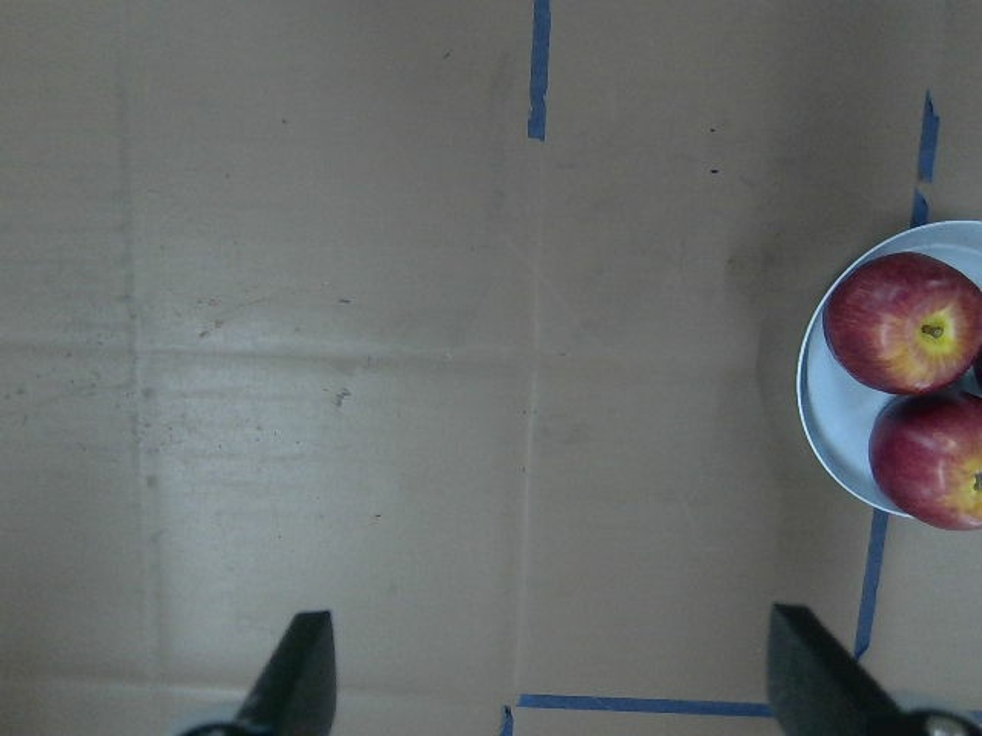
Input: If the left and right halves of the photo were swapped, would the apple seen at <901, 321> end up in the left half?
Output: yes
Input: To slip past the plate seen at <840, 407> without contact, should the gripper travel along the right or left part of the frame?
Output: left
